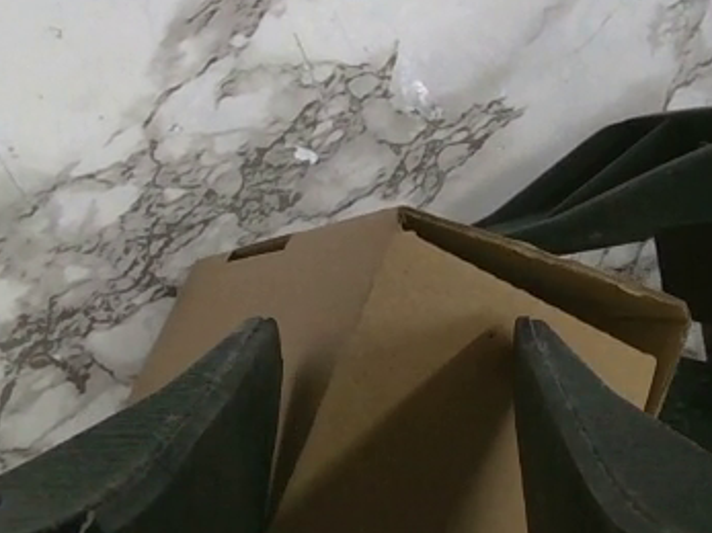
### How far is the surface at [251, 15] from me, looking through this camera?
324 millimeters

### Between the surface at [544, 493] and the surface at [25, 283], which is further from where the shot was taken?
the surface at [25, 283]

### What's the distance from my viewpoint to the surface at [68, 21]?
306 millimeters

